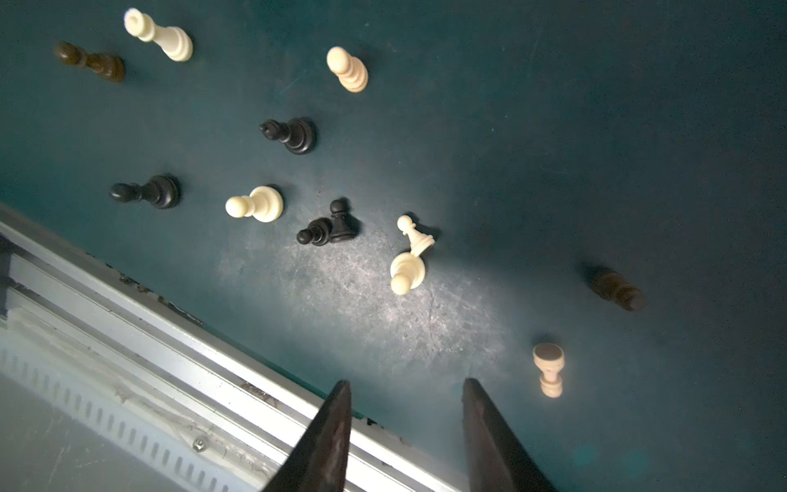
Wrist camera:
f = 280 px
Input: Gripper needs to go left or right to reach the white pawn at (260,206)?
(A) left (B) right
Output: A
Input: How do I get my jaws over to the dark brown pawn at (610,284)? Need all three directions.
(A) 11.3 cm right, 0.3 cm up and 6.1 cm forward (B) 11.3 cm left, 0.3 cm up and 6.1 cm forward
Output: A
Input: Forward gap along the gripper's axis between gripper tips and the white pawn at (260,206)?
(A) 17.2 cm (B) 30.4 cm (C) 9.8 cm (D) 53.6 cm
Output: C
